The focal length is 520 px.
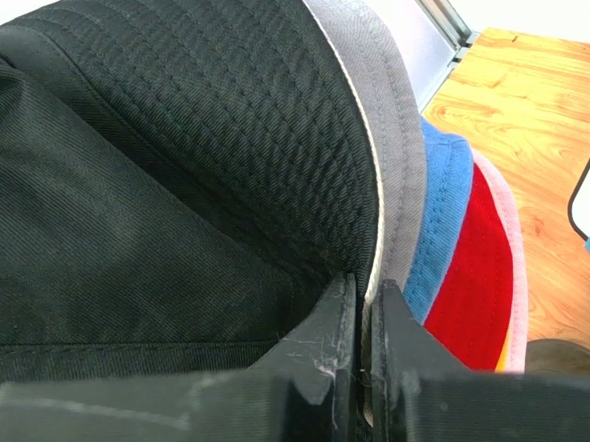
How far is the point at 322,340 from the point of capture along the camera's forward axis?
95 millimetres

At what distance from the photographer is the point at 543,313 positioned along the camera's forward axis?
19.92 inches

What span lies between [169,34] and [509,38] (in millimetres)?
701

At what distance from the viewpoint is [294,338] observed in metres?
0.098

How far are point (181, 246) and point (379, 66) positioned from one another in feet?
0.247

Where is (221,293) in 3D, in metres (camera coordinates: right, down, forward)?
(-0.020, 0.021, 0.151)

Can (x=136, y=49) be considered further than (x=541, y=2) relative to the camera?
No

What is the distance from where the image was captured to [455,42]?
2.730ft

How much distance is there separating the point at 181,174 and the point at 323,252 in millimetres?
47

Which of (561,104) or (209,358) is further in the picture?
(561,104)

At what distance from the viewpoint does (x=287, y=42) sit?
14.3cm

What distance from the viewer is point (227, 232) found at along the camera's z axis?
156 mm

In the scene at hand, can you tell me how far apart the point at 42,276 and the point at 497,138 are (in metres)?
0.621

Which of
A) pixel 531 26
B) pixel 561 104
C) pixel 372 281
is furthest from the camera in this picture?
pixel 531 26

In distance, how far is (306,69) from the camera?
0.140 metres

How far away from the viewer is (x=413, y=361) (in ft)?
0.273

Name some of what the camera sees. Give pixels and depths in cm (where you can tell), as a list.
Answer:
- blue brim [446, 212]: 15.0 cm
- red brim [480, 270]

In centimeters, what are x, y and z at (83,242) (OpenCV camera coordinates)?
(-5.6, 0.6, 14.8)
